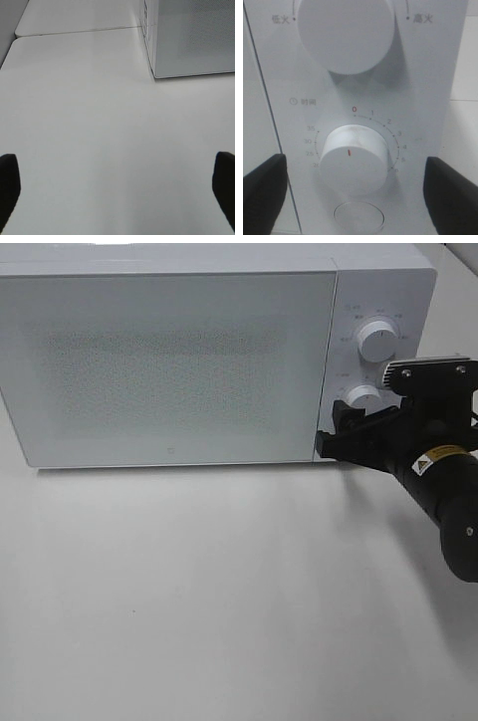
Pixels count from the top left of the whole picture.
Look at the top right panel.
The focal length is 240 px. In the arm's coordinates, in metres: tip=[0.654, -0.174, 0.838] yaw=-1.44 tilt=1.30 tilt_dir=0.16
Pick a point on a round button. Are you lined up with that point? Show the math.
Round button: at (358, 215)
Going straight down, the gripper lands at: (357, 172)
Error right in the picture: about -0.003 m
Error up in the picture: about 0.015 m, ignoring height (the point only appears below the landing spot because of the viewpoint)
Picture right, in the arm's axes = (cos(yaw), sin(yaw)) = (cos(-1.44), sin(-1.44)) = (0.130, -0.991)
Picture up, in the arm's axes = (-sin(yaw), cos(yaw)) = (0.991, 0.130)
Move = error right * picture right + error up * picture up = -0.003 * (0.130, -0.991) + 0.015 * (0.991, 0.130) = (0.014, 0.005) m
New position = tip + move = (0.654, -0.174) + (0.014, 0.005) = (0.668, -0.169) m
Length of the move = sqrt(0.014^2 + 0.005^2) = 0.015 m
Lined up (within 0.02 m)? 0.015 < 0.02, so yes
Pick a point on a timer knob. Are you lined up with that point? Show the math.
Timer knob: at (354, 158)
Going straight down, the gripper lands at: (357, 172)
Error right in the picture: about -0.001 m
Error up in the picture: about 0.004 m
Picture right, in the arm's axes = (cos(yaw), sin(yaw)) = (cos(-1.44), sin(-1.44)) = (0.130, -0.991)
Picture up, in the arm's axes = (-sin(yaw), cos(yaw)) = (0.991, 0.130)
Move = error right * picture right + error up * picture up = -0.001 * (0.130, -0.991) + 0.004 * (0.991, 0.130) = (0.004, 0.002) m
New position = tip + move = (0.654, -0.174) + (0.004, 0.002) = (0.658, -0.172) m
Length of the move = sqrt(0.004^2 + 0.002^2) = 0.004 m
Lined up (within 0.02 m)? 0.004 < 0.02, so yes
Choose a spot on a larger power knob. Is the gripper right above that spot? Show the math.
Larger power knob: at (345, 29)
Going straight down, the gripper lands at: (357, 172)
Error right in the picture: about 0.000 m
Error up in the picture: about 0.009 m
Picture right, in the arm's axes = (cos(yaw), sin(yaw)) = (cos(-1.44), sin(-1.44)) = (0.130, -0.991)
Picture up, in the arm's axes = (-sin(yaw), cos(yaw)) = (0.991, 0.130)
Move = error right * picture right + error up * picture up = 0.000 * (0.130, -0.991) + 0.009 * (0.991, 0.130) = (0.009, 0.001) m
New position = tip + move = (0.654, -0.174) + (0.009, 0.001) = (0.663, -0.173) m
Length of the move = sqrt(0.009^2 + 0.001^2) = 0.009 m
Lined up (within 0.02 m)? 0.009 < 0.02, so yes
